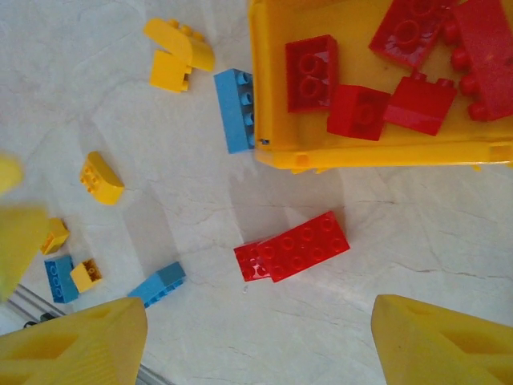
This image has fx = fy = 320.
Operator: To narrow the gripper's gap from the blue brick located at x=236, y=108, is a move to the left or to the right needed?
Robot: Left.
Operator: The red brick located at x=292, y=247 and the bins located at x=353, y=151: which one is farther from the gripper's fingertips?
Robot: The red brick.
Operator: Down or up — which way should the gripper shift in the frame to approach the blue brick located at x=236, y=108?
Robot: Up.
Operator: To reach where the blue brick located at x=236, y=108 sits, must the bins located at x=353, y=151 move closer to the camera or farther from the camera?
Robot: Farther.
